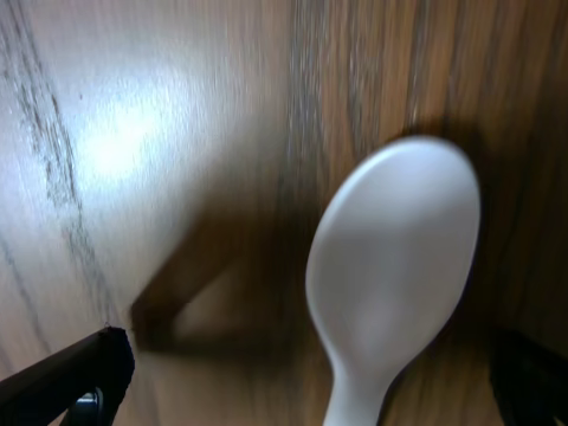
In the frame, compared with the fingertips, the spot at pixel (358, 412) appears lower.
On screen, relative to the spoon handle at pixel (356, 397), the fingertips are higher.
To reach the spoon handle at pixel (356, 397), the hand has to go right.
